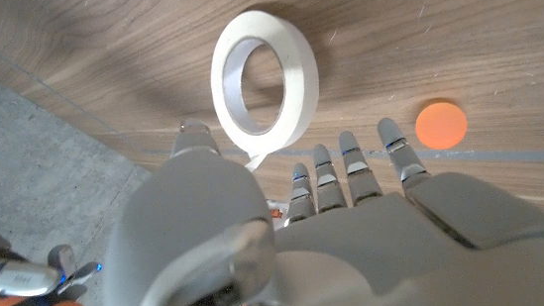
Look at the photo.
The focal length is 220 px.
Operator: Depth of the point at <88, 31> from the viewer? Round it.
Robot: 32cm
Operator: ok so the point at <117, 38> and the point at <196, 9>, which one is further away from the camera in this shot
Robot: The point at <117, 38>
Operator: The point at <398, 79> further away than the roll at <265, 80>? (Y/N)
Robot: N
